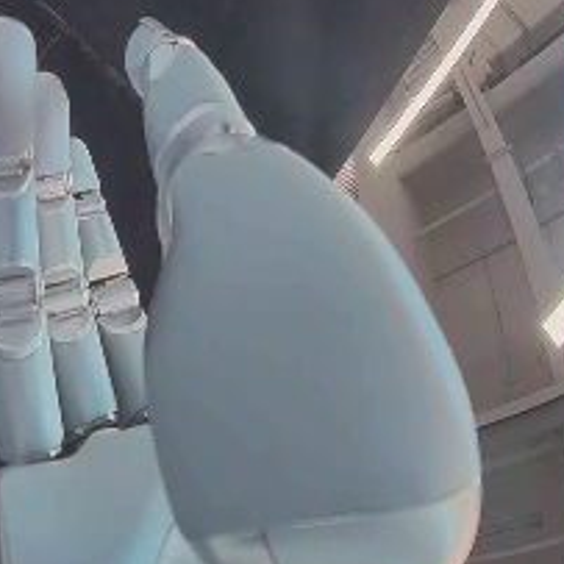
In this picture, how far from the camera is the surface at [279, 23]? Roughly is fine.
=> 88 centimeters
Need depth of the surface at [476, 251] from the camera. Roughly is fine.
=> 253 centimeters
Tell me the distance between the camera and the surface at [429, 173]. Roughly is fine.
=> 286 centimeters
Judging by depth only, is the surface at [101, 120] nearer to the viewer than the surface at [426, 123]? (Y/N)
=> Y
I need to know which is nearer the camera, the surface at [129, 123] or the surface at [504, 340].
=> the surface at [129, 123]
